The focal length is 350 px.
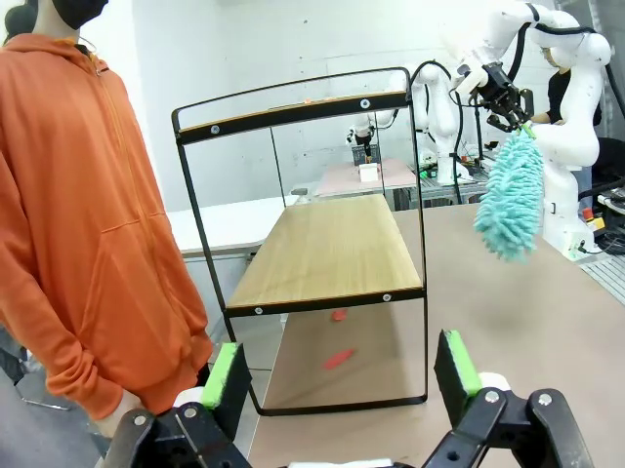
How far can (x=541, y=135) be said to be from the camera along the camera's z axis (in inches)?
33.22

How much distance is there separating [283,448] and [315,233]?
0.980 ft

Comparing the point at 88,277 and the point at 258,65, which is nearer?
the point at 88,277

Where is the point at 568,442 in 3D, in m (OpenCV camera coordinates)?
(0.065, 0.052, 0.062)

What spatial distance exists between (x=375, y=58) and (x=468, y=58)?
290.1 centimetres

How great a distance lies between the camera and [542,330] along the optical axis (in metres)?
0.45

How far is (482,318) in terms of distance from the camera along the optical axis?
1.682 ft

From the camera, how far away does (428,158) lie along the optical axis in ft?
7.82

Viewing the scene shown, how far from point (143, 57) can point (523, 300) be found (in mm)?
2073

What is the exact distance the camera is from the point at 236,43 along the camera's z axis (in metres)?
3.19

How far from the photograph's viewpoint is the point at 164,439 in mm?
86

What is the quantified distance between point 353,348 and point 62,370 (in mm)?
419

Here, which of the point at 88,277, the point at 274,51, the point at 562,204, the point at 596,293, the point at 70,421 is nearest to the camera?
the point at 88,277

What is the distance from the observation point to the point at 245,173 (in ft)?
11.70

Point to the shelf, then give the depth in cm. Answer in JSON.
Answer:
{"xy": [331, 249], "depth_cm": 45.1}

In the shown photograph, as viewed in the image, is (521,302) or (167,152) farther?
(167,152)

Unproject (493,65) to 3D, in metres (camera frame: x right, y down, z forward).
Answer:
(0.378, -0.364, 0.611)

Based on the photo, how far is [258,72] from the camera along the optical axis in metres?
3.29
